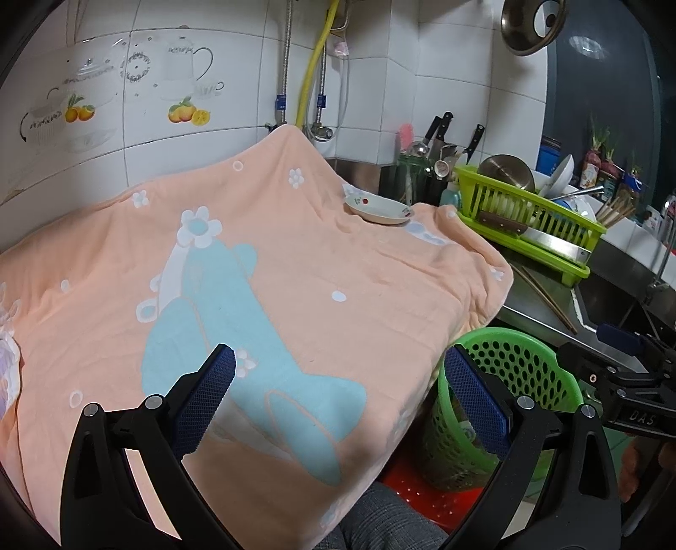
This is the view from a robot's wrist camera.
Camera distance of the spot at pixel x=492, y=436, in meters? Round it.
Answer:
Its depth is about 0.06 meters.
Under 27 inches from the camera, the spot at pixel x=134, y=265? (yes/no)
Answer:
Yes.
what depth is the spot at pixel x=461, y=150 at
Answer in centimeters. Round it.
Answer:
I'd say 76 centimeters.
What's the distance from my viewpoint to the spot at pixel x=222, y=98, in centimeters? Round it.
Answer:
About 43 centimeters from the camera.
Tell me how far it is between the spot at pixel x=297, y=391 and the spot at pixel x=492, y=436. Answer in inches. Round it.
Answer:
Roughly 8 inches in a straight line.
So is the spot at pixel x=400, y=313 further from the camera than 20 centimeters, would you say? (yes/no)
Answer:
Yes.
